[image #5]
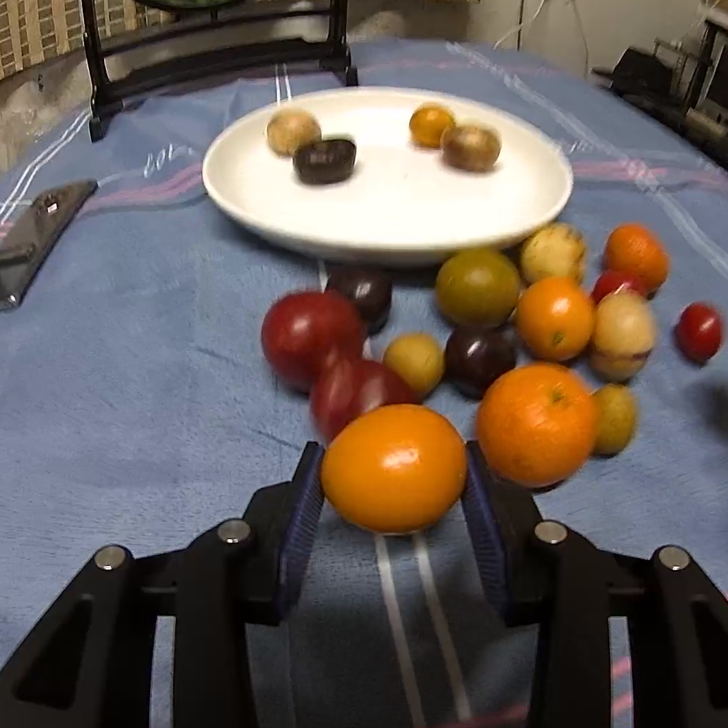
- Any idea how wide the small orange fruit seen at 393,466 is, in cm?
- around 4 cm
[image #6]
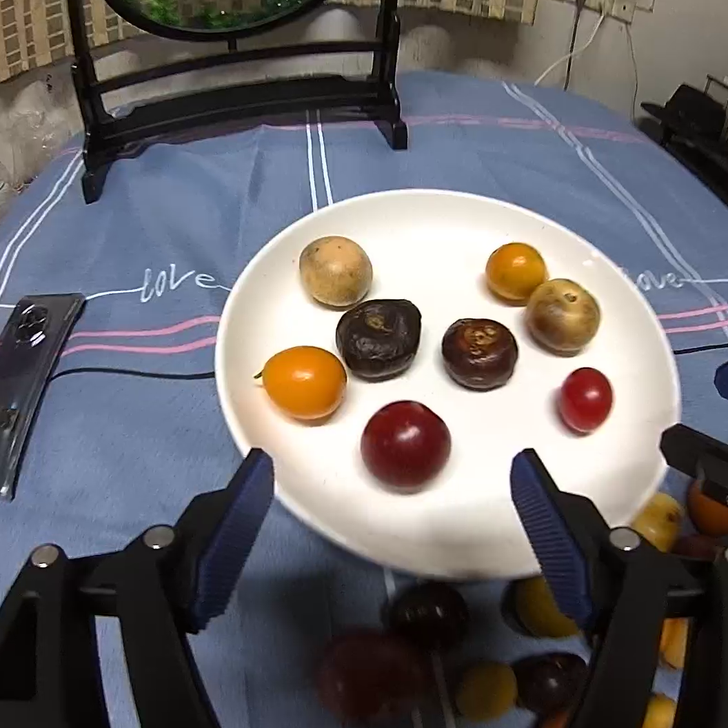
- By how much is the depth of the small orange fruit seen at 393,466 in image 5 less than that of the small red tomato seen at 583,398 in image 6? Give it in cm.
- 10 cm
